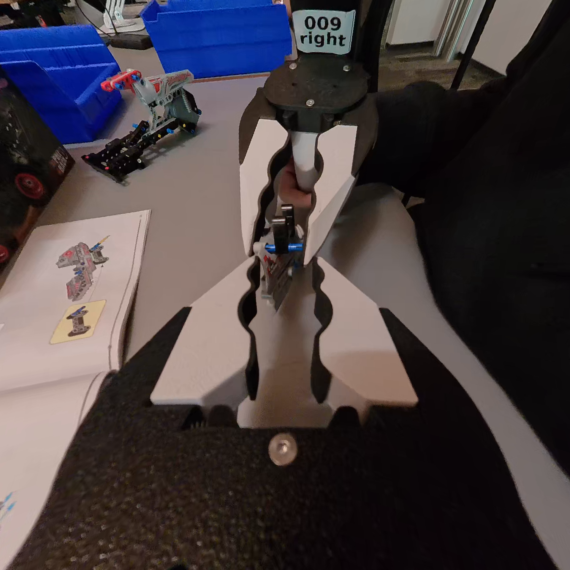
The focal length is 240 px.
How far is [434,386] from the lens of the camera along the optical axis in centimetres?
6.7

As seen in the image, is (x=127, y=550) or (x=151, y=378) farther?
(x=151, y=378)

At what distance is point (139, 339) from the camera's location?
197 mm

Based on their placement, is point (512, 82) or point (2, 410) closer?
point (2, 410)

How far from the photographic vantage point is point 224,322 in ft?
0.288

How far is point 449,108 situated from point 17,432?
1.419 ft

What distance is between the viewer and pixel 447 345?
18.5 cm

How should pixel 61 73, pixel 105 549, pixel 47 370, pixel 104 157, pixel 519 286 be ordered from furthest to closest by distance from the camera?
pixel 61 73 → pixel 104 157 → pixel 47 370 → pixel 519 286 → pixel 105 549

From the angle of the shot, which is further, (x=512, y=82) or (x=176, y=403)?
(x=512, y=82)

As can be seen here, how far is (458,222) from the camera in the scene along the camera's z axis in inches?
7.49

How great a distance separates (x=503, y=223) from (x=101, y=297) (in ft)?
1.043

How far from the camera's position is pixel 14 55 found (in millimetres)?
431

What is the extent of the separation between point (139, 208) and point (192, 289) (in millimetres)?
150

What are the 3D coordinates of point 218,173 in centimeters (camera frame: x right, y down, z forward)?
(-9.2, -15.3, 32.9)

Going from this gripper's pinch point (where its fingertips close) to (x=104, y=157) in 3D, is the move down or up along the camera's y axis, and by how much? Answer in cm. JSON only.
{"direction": "up", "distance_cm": 16.3}

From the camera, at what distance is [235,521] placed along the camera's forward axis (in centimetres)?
4.1

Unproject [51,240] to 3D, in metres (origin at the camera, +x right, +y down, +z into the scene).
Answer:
(-0.258, -0.049, 0.264)

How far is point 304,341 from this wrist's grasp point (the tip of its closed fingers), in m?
0.073

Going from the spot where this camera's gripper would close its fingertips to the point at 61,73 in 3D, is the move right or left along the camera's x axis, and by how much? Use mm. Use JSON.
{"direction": "left", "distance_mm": 425}

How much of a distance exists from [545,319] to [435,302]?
75 mm

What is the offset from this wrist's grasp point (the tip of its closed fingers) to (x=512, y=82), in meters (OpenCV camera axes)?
(0.197, -0.162, 0.055)

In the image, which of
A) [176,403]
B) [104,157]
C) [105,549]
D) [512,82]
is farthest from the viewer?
[104,157]

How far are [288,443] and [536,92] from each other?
0.813 ft

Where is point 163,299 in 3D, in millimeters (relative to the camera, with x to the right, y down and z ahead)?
(-111, 13, 219)

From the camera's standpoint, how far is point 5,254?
0.247 meters

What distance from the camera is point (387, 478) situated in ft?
0.150

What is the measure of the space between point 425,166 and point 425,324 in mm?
188
